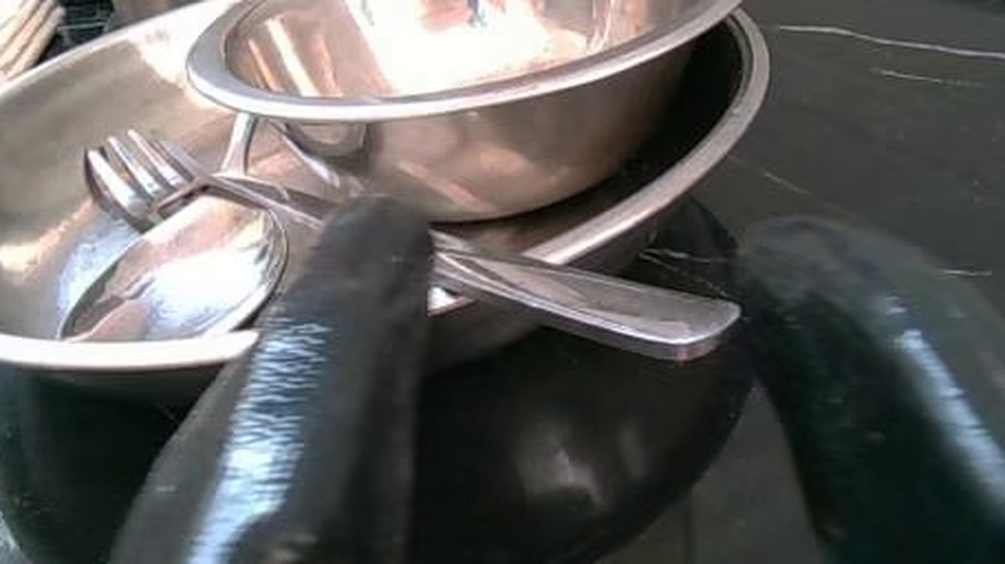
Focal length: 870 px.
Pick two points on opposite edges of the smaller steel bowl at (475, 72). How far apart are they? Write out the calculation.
Real span ≈ 8.5 cm
Edges: (262, 117), (724, 20)
Span in the image = √((724 − 262)² + (117 − 20)²) = 472 px
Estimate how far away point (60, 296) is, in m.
0.19
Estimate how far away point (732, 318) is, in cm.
9.7
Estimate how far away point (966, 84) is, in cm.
22.7
